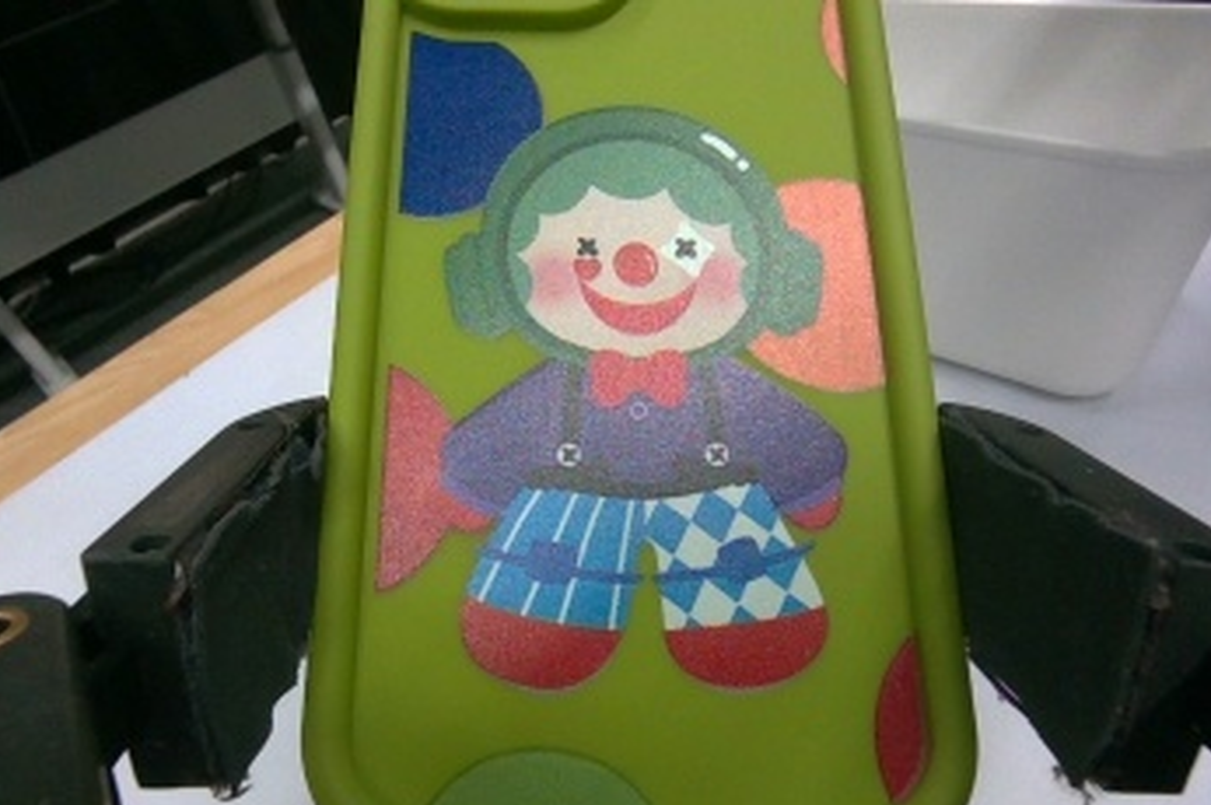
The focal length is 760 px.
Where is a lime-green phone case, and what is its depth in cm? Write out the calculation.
Position in the image: (642, 642)
Endpoints: (330, 420), (932, 420)
Size in pixels = 932 − 330 = 602 px
Physical size ≈ 6.7 cm
Distance from the camera = focal length × physical size ÷ size in pixels = 760 × 6.7 ÷ 602 = 8.5 cm
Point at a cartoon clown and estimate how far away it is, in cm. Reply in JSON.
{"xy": [642, 456], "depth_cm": 8.6}
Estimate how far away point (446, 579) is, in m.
0.08
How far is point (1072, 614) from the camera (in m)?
0.06
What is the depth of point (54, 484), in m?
0.34
